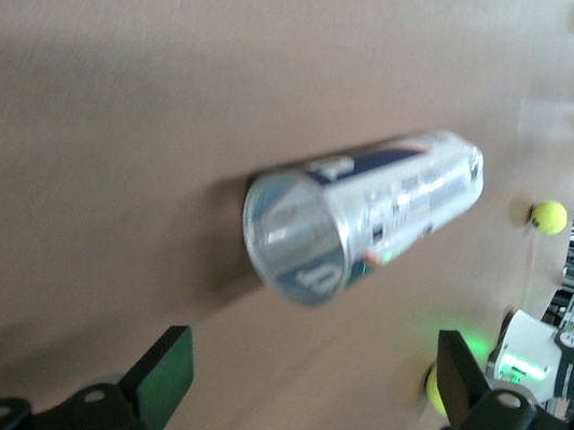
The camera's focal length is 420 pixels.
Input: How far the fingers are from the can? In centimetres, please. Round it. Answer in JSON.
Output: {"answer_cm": 7}
